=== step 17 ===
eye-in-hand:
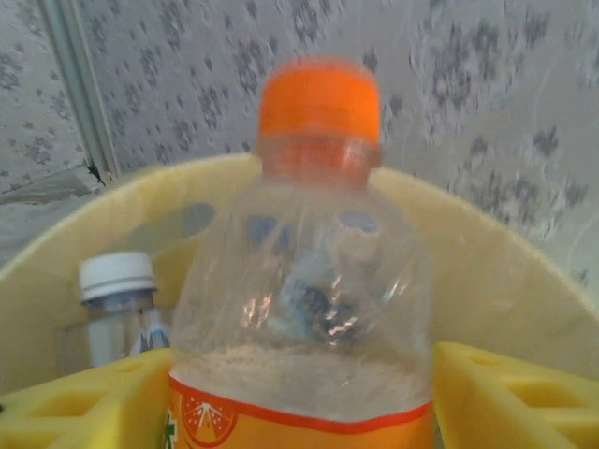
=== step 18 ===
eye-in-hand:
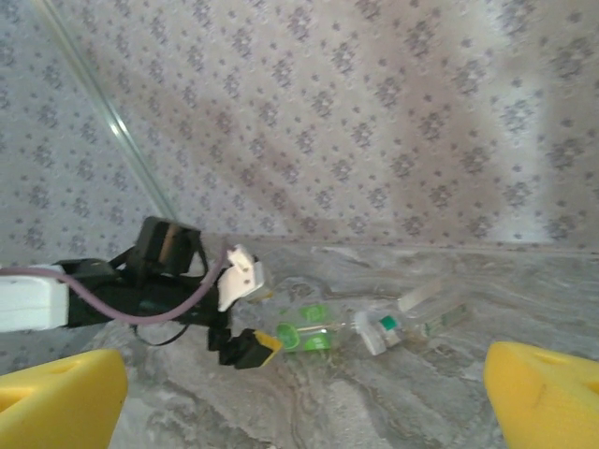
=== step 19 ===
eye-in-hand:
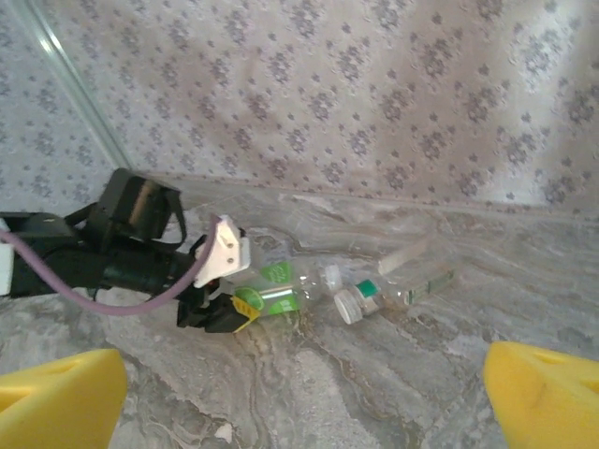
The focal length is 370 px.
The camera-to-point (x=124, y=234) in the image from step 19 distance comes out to fifteen inches.
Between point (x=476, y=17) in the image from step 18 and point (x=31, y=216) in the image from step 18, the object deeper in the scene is point (x=31, y=216) in the image from step 18.
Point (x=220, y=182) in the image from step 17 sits eight inches from the camera.
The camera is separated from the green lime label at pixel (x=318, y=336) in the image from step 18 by twenty-one inches.
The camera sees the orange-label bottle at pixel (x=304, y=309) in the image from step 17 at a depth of three inches.
